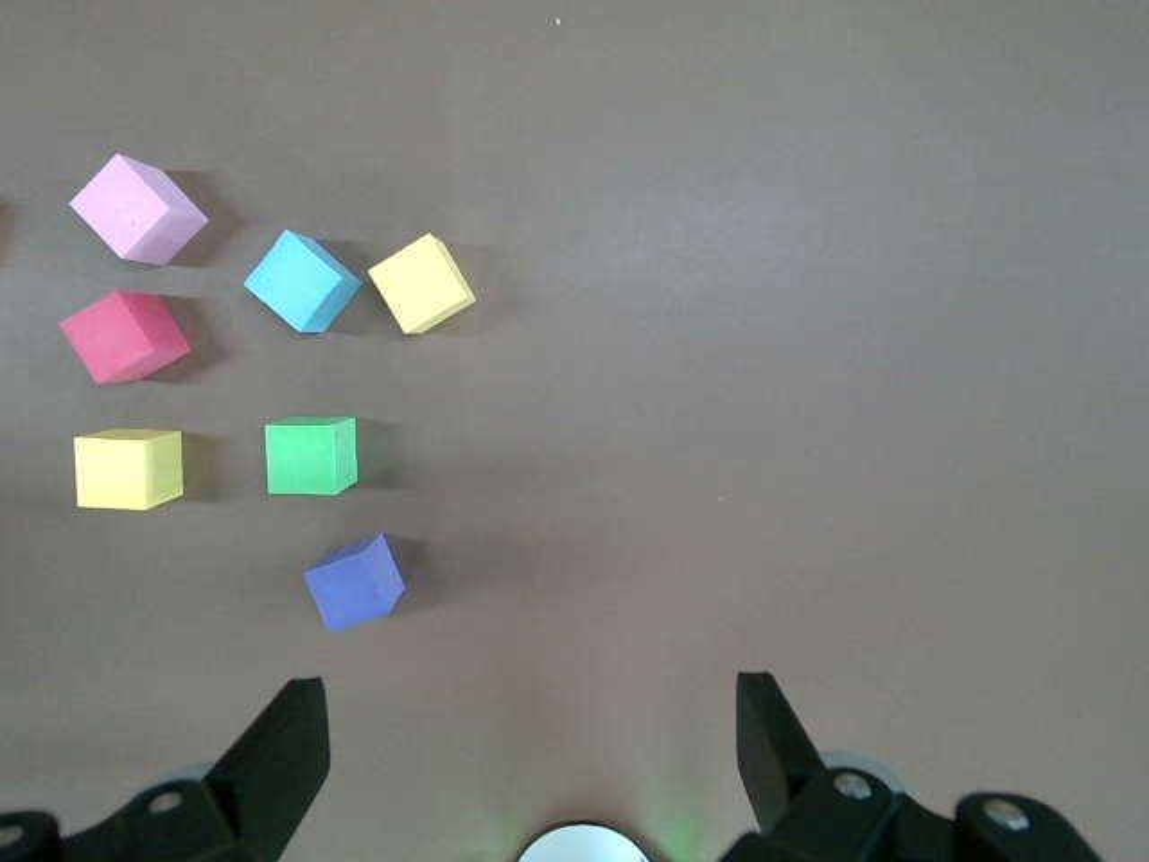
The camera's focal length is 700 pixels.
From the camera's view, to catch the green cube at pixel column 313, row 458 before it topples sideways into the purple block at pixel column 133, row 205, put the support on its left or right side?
left
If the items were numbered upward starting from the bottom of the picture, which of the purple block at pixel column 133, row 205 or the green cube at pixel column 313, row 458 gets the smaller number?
the green cube
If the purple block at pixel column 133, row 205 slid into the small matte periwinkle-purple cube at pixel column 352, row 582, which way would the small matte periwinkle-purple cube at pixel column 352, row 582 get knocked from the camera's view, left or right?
right
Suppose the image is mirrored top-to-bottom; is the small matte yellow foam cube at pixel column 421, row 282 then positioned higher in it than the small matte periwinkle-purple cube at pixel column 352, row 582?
no
